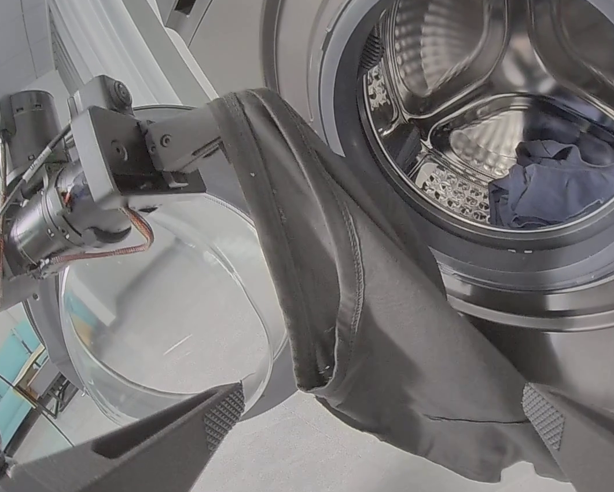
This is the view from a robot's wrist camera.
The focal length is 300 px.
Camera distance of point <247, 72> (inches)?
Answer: 12 inches.
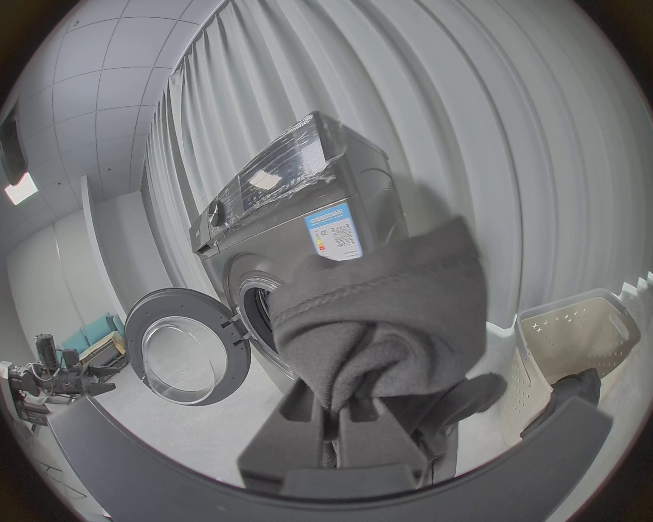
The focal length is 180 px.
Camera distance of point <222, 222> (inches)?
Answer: 14 inches.
